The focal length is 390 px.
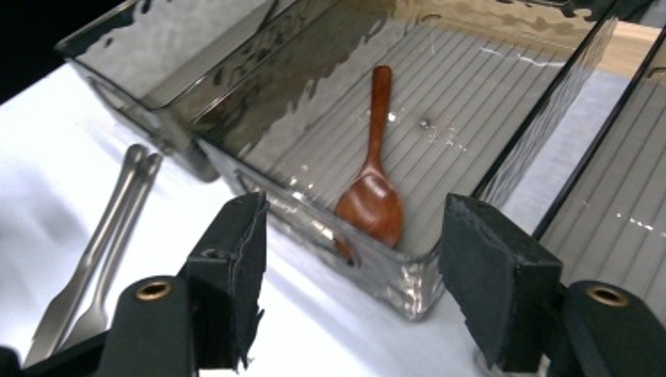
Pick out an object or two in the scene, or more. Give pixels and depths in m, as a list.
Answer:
- wooden spoon [370,192]: 0.236 m

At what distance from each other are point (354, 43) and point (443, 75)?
0.076 m

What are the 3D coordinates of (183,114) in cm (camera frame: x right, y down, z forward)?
(-9.4, -4.7, 24.0)

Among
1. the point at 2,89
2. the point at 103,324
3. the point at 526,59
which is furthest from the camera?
the point at 2,89

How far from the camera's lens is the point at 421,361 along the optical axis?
0.193m

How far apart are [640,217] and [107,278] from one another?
32.8 cm

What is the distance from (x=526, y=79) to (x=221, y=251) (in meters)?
0.295

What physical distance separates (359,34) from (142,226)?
0.220 metres

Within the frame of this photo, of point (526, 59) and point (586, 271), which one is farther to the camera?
point (526, 59)

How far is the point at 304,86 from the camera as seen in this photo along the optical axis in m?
0.279

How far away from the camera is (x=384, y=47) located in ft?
1.110

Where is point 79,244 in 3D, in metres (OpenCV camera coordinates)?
(-0.189, 0.042, 0.277)

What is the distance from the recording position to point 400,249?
232 millimetres

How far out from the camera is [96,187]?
12.16 inches

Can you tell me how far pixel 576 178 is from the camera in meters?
0.157

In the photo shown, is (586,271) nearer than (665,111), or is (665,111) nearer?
(586,271)

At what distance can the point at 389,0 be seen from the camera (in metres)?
0.317

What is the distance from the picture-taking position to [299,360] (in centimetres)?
20.4
